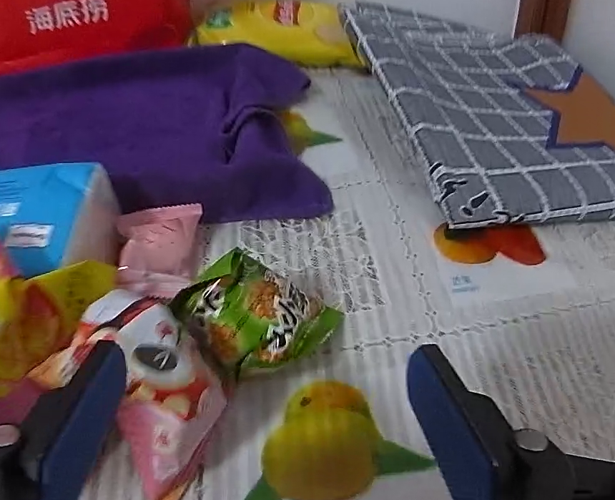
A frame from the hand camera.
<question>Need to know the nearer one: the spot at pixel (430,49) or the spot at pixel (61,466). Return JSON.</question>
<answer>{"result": "spot at pixel (61,466)"}</answer>
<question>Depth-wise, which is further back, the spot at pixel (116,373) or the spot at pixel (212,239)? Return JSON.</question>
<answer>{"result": "spot at pixel (212,239)"}</answer>
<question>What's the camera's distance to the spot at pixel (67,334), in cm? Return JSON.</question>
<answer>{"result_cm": 17.0}</answer>
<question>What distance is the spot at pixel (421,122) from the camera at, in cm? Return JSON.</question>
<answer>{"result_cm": 30.1}</answer>
